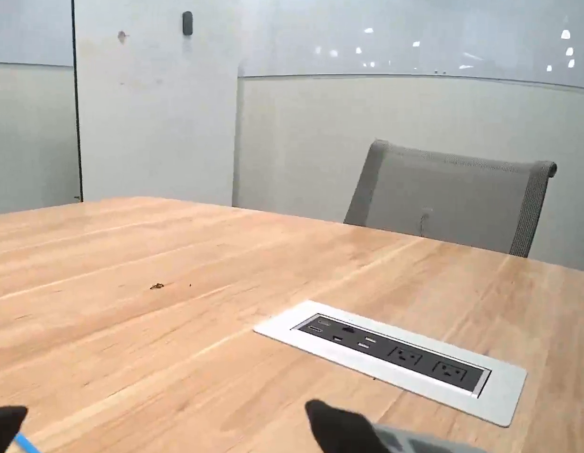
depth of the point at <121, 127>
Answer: 94.7 inches
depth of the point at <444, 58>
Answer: 103.6 inches
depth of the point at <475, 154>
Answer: 103.1 inches
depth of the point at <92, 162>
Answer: 89.7 inches
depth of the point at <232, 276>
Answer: 25.7 inches
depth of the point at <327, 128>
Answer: 119.1 inches
